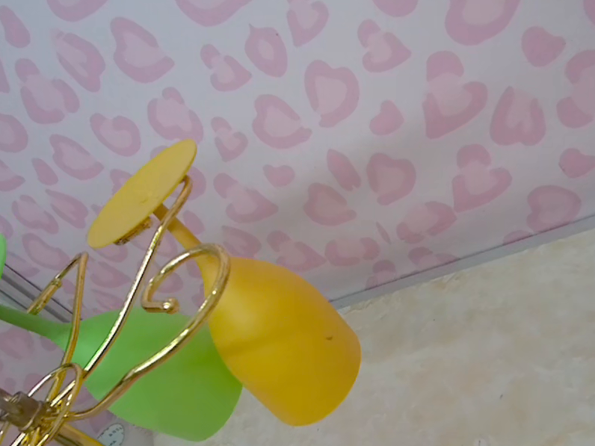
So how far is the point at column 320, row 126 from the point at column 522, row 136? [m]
0.209 m
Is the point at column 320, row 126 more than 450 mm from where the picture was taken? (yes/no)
yes
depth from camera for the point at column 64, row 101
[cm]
63.2 cm
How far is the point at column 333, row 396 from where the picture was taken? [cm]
31.3 cm
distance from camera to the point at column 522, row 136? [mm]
508 mm
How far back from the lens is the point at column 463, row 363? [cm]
48.9 cm
